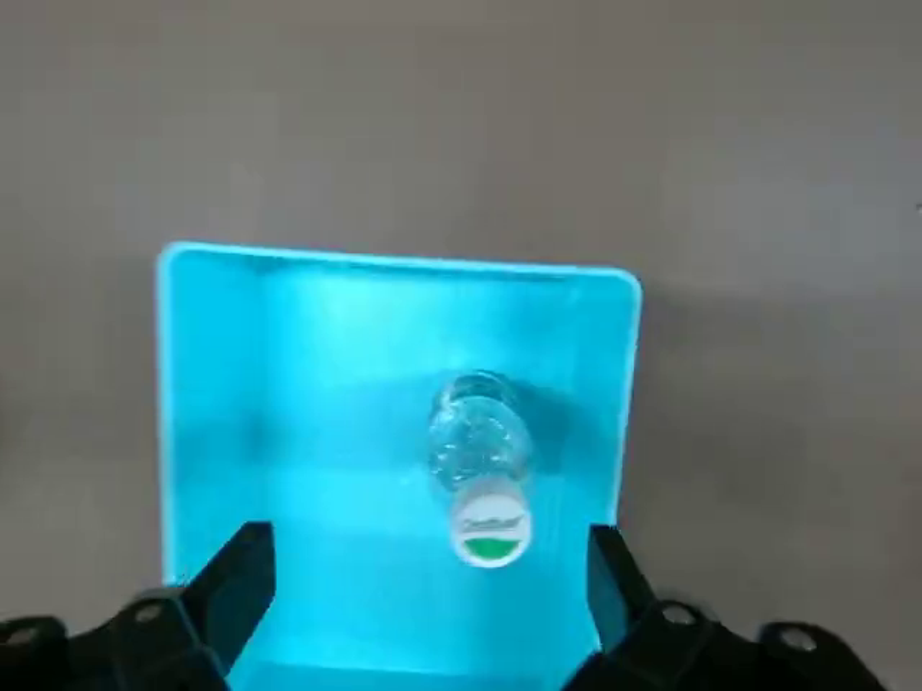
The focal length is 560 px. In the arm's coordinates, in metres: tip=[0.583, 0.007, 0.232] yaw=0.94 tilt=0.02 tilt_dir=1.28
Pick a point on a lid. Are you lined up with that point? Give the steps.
Lid: pixel (491, 517)
Where the gripper would land: (450, 397)
Gap right in the image ≈ 0.019 m
Gap up in the image ≈ -0.019 m
Image right, in the arm's axes = (cos(yaw), sin(yaw)) = (cos(0.94), sin(0.94)) = (0.590, 0.808)
Image up, in the arm's axes = (-sin(yaw), cos(yaw)) = (-0.808, 0.590)
Move = gap right × image right + gap up × image up = 0.019 × (0.590, 0.808) + (-0.019) × (-0.808, 0.590) = (0.027, 0.004) m
New position = tip + move = (0.583, 0.007) + (0.027, 0.004) = (0.610, 0.011) m
Length of the move = √(0.027² + 0.004²) = 0.027 m
Lined up (within 0.02 m)? 0.027 ≥ 0.02, so no
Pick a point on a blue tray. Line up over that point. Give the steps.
Blue tray: pixel (306, 360)
Where the gripper would land: (450, 397)
Gap right in the image ≈ -0.100 m
Gap up in the image ≈ 0.018 m
Image right, in the arm's axes = (cos(yaw), sin(yaw)) = (cos(0.94), sin(0.94)) = (0.590, 0.808)
Image up, in the arm's axes = (-sin(yaw), cos(yaw)) = (-0.808, 0.590)
Move = gap right × image right + gap up × image up = -0.100 × (0.590, 0.808) + 0.018 × (-0.808, 0.590) = (-0.074, -0.070) m
New position = tip + move = (0.583, 0.007) + (-0.074, -0.070) = (0.509, -0.063) m
Length of the move = √((-0.074)² + (-0.070)²) = 0.102 m
Lined up already (within 0.02 m)? 0.102 ≥ 0.02, so no
